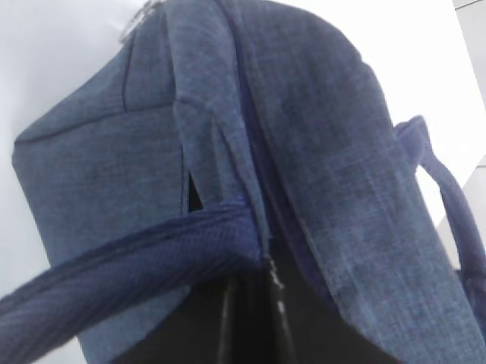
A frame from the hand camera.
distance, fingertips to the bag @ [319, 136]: 4.8 centimeters.
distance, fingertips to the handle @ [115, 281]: 4.6 centimeters.
